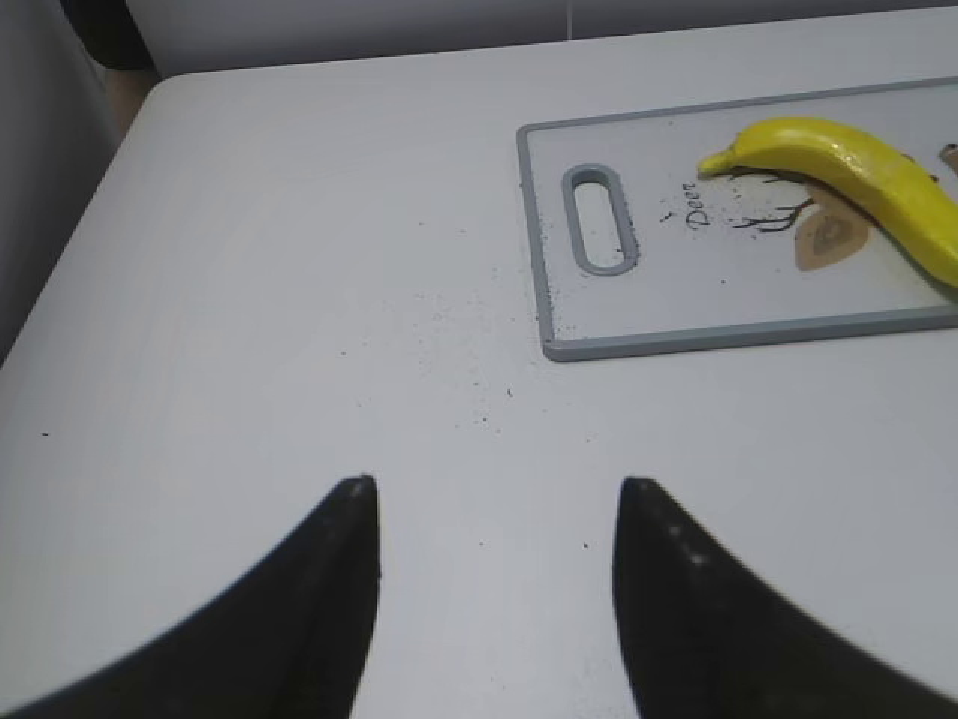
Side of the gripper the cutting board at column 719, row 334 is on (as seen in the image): right
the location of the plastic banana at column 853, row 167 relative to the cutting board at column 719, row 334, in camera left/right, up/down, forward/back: 95 mm to the right, 103 mm up and 40 mm forward
